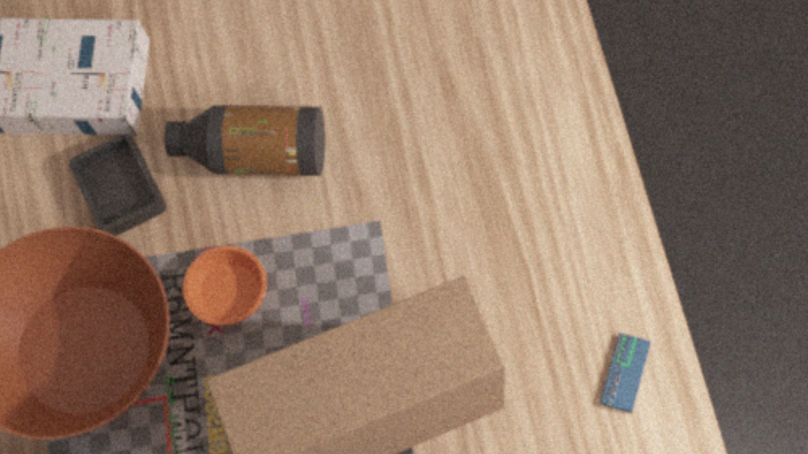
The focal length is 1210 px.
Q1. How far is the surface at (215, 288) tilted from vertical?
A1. approximately 90°

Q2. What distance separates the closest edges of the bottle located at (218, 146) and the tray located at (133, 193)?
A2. approximately 0.02 meters

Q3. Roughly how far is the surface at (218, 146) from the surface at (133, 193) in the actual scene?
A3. approximately 0.10 meters

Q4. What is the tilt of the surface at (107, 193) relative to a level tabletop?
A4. approximately 0°

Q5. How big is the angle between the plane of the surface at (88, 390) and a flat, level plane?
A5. approximately 0°

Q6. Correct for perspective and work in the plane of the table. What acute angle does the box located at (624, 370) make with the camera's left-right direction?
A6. approximately 72°

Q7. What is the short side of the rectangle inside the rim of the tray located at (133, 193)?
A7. approximately 0.05 meters

